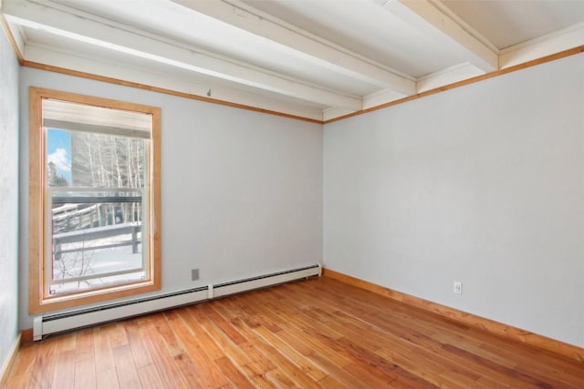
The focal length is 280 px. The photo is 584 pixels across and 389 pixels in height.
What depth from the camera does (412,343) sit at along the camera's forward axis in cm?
238

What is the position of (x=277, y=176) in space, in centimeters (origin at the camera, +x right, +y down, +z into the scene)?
(-20, -25, 393)

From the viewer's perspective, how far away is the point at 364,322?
110 inches

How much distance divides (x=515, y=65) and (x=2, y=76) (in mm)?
3916

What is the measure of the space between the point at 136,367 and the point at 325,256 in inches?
113

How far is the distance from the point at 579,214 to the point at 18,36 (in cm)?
451

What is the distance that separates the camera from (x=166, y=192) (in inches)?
121

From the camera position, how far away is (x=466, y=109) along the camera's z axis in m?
2.79

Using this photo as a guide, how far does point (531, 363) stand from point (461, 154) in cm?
181

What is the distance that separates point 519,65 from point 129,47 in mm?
3236

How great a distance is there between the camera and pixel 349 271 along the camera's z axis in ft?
13.1

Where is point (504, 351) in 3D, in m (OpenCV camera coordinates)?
(1.71, 1.27, 2.27)

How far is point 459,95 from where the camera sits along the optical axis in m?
2.84

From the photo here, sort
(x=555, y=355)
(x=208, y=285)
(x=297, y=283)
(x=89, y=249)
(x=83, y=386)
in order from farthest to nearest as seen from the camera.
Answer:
(x=297, y=283)
(x=208, y=285)
(x=89, y=249)
(x=555, y=355)
(x=83, y=386)

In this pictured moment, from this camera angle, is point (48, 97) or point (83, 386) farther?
point (48, 97)

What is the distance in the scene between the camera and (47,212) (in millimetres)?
2539

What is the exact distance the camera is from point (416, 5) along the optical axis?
1.74 m

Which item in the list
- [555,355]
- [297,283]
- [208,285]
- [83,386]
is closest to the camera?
[83,386]

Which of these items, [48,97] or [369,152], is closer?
[48,97]

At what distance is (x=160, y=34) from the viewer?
2240mm

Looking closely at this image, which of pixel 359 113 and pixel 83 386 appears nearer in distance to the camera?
pixel 83 386

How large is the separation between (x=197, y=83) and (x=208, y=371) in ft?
9.33

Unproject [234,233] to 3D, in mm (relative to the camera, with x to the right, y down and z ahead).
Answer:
(-717, 493, 3545)
